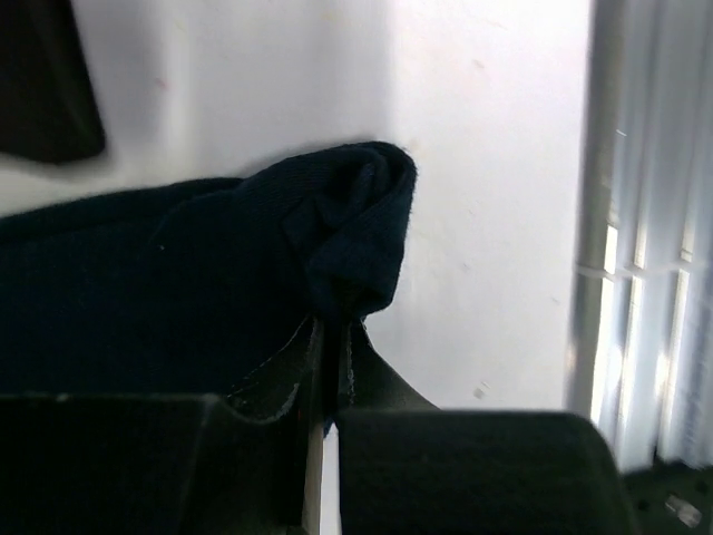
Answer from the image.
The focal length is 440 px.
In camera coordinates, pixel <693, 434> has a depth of 0.223 metres.
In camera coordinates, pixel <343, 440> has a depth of 0.033 metres.
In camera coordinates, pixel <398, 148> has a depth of 0.145 metres.
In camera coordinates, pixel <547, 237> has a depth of 0.180 metres.
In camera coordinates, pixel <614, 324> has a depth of 0.197 metres.
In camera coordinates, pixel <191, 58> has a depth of 0.129 metres.
